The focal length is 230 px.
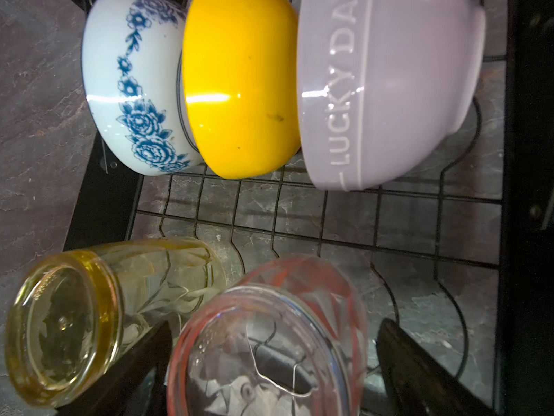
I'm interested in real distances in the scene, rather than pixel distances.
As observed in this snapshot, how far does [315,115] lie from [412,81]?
36 millimetres

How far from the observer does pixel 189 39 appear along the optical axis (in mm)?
106

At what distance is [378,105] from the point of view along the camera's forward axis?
8.7cm

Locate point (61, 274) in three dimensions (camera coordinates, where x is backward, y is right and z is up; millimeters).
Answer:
(-109, -102, -29)

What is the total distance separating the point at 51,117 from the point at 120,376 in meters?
0.405

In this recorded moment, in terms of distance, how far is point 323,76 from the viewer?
8.6 cm

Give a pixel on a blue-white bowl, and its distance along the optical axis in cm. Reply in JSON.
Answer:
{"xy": [134, 101], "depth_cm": 12.6}

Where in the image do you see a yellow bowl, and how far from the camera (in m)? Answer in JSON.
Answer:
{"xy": [238, 90], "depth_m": 0.110}

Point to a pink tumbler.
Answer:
[267, 342]

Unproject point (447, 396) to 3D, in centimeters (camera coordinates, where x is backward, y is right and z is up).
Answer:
(-6.1, 4.3, -4.4)

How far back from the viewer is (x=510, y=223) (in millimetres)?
133

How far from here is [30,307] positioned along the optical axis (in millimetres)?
111

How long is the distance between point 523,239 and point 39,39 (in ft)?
2.052

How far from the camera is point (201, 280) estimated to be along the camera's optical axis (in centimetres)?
16.1

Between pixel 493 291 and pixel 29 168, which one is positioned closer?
pixel 493 291

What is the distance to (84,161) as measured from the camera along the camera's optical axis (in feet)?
0.938

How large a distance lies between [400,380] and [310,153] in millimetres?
84

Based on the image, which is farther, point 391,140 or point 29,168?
point 29,168

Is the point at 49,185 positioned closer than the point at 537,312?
No

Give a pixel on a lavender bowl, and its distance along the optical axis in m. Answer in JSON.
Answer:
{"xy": [385, 94], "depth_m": 0.085}

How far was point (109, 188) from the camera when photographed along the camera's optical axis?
7.55 inches
